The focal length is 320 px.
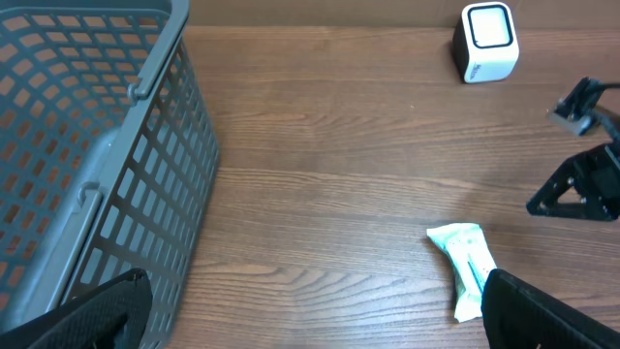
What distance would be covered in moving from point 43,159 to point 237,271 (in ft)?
1.086

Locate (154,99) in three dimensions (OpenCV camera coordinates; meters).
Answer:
(-0.144, -0.070, 0.287)

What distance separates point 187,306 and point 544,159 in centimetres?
60.9

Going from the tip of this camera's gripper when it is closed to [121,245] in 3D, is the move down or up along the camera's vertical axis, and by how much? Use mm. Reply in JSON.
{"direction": "down", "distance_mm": 27}

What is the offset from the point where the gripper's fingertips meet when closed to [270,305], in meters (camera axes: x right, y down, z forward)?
(-0.056, 0.150, 0.346)

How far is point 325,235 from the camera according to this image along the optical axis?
1.583 feet

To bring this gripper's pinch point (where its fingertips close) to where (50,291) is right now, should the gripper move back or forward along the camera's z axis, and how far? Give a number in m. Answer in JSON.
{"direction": "forward", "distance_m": 0.101}

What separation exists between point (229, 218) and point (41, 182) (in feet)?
0.905

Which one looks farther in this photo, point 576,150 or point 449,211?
point 576,150

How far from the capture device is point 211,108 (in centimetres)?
61.3

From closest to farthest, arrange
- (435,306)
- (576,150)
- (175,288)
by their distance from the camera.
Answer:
(175,288)
(435,306)
(576,150)

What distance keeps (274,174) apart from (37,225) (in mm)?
359

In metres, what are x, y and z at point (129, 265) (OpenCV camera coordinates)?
(-0.168, 0.083, 0.289)

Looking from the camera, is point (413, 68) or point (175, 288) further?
point (413, 68)

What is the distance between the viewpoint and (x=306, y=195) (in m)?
0.516

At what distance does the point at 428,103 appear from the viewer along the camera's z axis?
1.922ft

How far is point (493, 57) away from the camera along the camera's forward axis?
0.552m

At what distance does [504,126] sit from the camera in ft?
1.809

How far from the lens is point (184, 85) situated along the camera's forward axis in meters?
0.366

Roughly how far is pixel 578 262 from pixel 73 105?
2.608 ft

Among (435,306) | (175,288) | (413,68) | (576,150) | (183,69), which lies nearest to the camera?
(183,69)

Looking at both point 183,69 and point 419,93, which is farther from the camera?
point 419,93

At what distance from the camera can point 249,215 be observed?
505 millimetres

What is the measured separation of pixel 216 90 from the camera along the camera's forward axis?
2.081ft

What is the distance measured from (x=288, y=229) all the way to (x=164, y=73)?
0.284 meters

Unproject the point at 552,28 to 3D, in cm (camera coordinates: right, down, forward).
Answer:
(50.7, -30.7, 65.3)

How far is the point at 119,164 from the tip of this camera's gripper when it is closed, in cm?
21.9
